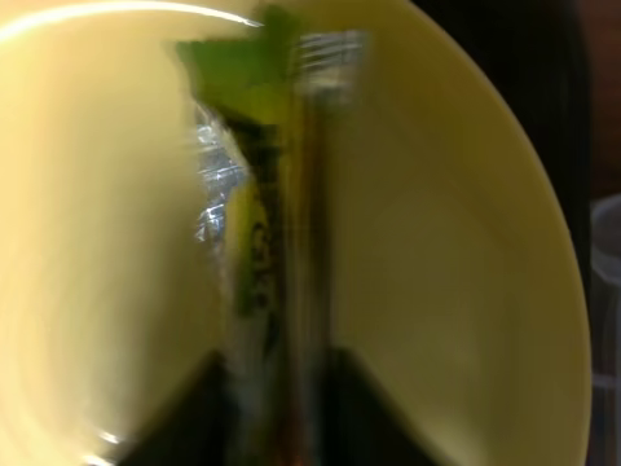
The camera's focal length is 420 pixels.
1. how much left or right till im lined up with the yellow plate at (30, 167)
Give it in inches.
left 2.2 in
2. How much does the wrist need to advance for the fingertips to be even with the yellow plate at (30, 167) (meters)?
0.021 m
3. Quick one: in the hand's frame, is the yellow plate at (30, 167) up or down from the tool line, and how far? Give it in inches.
up 1.7 in
